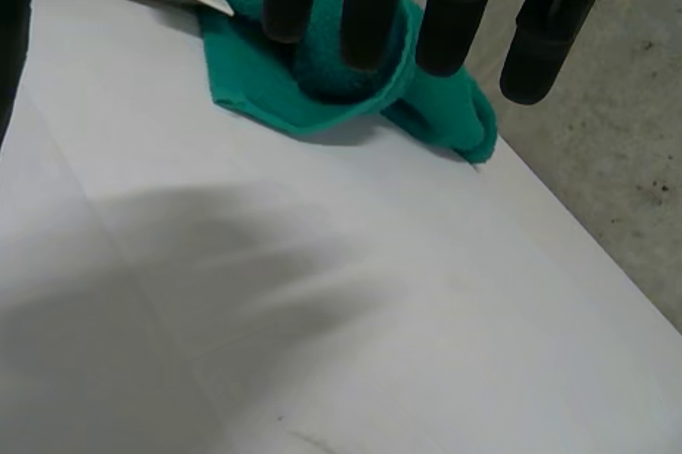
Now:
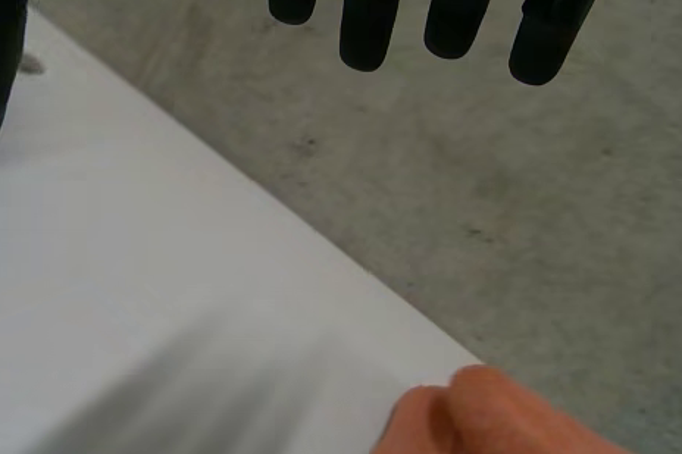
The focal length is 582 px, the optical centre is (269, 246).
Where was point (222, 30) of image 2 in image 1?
[586, 44]
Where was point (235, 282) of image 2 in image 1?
[588, 335]
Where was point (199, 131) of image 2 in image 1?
[522, 150]
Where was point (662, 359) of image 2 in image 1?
out of view
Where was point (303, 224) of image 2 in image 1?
[626, 278]
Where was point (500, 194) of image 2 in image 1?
out of view
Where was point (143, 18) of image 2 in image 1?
[491, 19]
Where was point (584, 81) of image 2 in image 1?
out of view
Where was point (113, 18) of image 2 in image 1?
hidden
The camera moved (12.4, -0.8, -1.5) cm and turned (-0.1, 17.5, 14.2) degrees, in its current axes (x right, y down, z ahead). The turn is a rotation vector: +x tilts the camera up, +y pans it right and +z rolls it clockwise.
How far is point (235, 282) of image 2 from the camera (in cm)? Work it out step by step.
Same point in image 1: (588, 335)
Lens distortion: small
Corrected for the turn = (588, 335) rotated by (0.1, -17.5, -14.2) degrees = (396, 273)
Parallax in x = 396 - 235 = 161 px
Pixels from centre = 396 - 269 = 127 px
Depth = (focal length * move right - pixels from centre * move ahead) / parallax = (582 * 12.4 - 127 * (-1.5)) / 161 = (7216.8 - (-190.5)) / 161 = 7407.3 / 161 = 46.0 cm
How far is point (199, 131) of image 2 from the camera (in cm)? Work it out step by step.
Same point in image 1: (522, 150)
Lens distortion: small
Corrected for the turn = (522, 150) rotated by (0.1, -17.5, -14.2) degrees = (304, 122)
Parallax in x = 304 - 199 = 105 px
Pixels from centre = 304 - 269 = 35 px
Depth = (focal length * move right - pixels from centre * move ahead) / parallax = (582 * 12.4 - 35 * (-1.5)) / 105 = (7216.8 - (-52.5)) / 105 = 7269.3 / 105 = 69.2 cm
